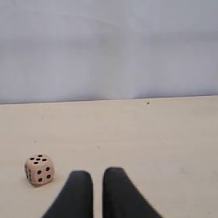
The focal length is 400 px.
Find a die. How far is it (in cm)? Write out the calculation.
Pixel: (39, 168)
Opposite edges: (34, 154), (44, 184)
Apparent size = √((44 − 34)² + (184 − 154)²) = 32 px
Real size ≈ 3.9 cm
Distance from the camera = focal length × real size / apparent size = 400 × 3.9 / 32 = 48.8 cm
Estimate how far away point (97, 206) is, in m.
0.456
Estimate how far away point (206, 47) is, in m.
0.695
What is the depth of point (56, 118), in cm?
67.0
